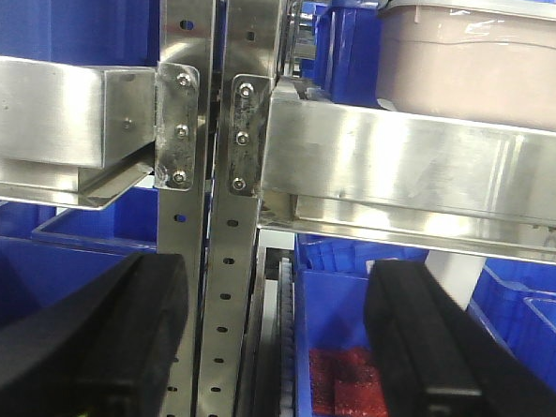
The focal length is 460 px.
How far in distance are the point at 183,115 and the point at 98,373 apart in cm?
36.5

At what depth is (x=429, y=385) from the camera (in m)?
0.079

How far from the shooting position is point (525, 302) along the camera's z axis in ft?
3.113

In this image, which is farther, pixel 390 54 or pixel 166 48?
pixel 390 54

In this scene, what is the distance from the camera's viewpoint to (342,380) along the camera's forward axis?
89.1 cm

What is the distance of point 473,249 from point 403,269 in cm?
28.2

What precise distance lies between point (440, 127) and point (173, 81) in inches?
8.93

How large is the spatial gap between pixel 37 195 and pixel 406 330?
32.3 centimetres

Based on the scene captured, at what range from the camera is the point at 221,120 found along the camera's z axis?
39.7 centimetres

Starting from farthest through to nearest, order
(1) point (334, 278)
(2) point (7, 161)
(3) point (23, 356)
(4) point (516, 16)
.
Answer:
(1) point (334, 278) → (4) point (516, 16) → (2) point (7, 161) → (3) point (23, 356)

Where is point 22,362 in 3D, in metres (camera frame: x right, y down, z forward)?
(-0.036, 0.022, 0.067)

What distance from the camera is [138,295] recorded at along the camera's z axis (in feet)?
0.320

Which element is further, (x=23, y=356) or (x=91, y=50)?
(x=91, y=50)

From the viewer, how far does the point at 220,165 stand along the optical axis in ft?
1.430

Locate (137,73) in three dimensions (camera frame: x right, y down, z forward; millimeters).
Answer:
(-115, -111, 378)

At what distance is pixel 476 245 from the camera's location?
0.368 meters

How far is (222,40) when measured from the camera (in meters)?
0.418

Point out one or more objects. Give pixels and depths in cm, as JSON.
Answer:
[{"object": "shelf rail", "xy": [420, 172], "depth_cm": 34.3}, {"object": "perforated uprights", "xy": [228, 266], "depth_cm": 50.7}]
